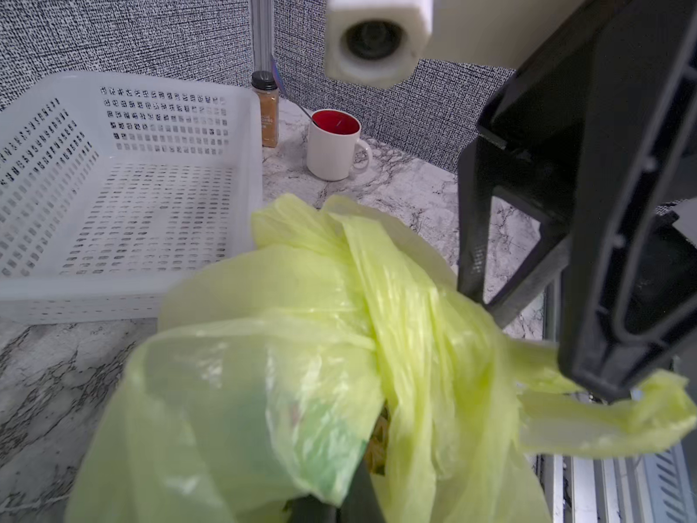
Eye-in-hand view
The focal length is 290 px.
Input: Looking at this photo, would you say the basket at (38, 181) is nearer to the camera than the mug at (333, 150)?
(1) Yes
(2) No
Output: 1
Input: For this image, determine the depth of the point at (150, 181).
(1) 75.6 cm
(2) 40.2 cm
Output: 2
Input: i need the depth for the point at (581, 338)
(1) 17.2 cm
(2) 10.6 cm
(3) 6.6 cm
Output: 3
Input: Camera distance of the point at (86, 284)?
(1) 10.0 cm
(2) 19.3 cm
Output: 2
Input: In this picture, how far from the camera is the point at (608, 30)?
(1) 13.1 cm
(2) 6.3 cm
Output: 2
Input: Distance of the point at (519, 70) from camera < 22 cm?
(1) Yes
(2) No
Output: 1
